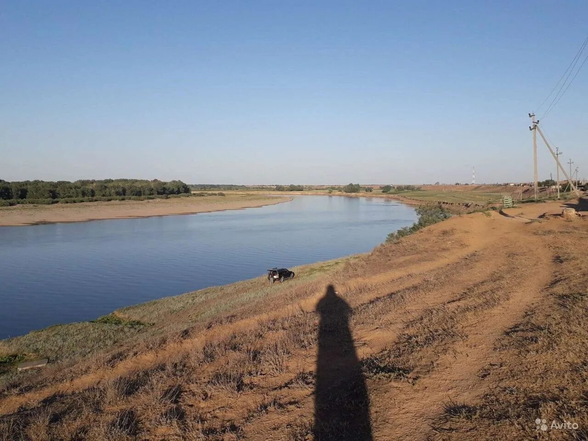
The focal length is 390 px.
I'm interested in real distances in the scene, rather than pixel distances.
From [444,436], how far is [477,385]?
1.23 meters

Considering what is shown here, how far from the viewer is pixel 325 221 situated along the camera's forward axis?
205 feet

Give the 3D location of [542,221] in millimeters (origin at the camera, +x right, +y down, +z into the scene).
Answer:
(13654, 63, 21578)

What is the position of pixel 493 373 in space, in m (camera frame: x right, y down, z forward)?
(2.83, 2.18, 5.59)

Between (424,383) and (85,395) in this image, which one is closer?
(424,383)

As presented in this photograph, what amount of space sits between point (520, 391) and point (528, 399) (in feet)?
0.67

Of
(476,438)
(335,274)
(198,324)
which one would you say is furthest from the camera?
(335,274)

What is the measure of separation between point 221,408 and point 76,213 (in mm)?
71269

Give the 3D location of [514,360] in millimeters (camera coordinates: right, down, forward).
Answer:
(3244, 2056, 5777)

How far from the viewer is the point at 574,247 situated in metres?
14.0

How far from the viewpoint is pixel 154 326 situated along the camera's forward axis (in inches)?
582

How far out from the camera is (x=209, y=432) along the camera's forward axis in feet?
17.0

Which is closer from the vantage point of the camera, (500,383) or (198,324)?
(500,383)

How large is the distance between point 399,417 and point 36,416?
211 inches

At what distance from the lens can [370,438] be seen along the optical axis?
4691mm

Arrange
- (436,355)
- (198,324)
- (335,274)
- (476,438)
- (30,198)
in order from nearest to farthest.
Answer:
(476,438) < (436,355) < (198,324) < (335,274) < (30,198)

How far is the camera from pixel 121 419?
18.5 ft

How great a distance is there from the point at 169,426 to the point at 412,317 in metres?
5.49

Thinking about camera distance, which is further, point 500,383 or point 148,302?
point 148,302

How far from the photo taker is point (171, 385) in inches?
269

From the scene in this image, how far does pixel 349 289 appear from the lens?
45.7 feet

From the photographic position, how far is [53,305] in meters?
19.7

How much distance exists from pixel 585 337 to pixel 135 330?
43.9 feet
